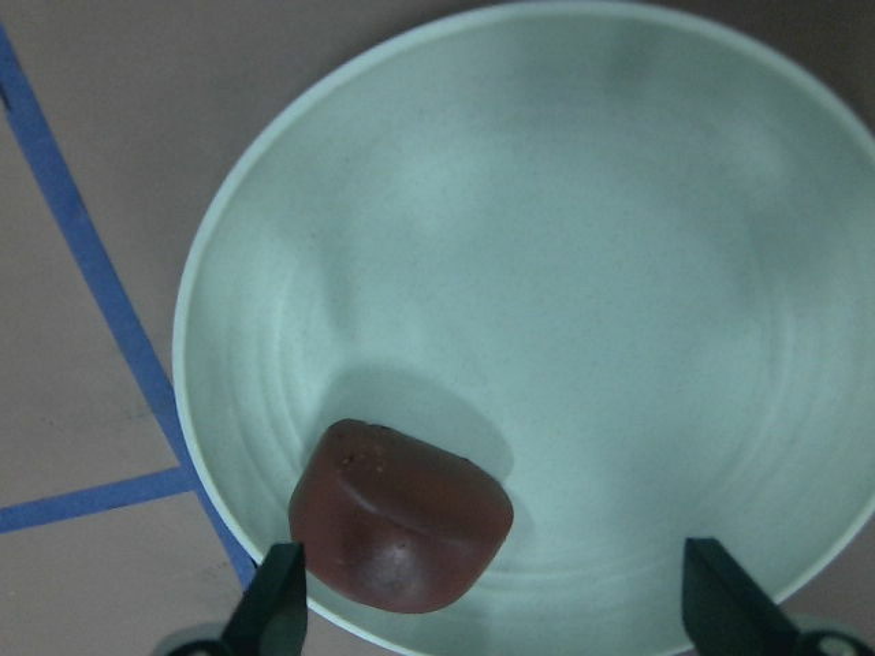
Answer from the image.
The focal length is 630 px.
Tell me whether the pale green plate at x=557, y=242 is left or right of the end effector.
a) left b) right
b) right
Is the pale green plate higher or lower than the gripper's aim point in the wrist camera, and by what distance?
a) 80 mm up b) 80 mm down
a) 80 mm up
How far is the pale green plate in front of your fingers, counting only the gripper's forward direction (millimeters)?
22 mm
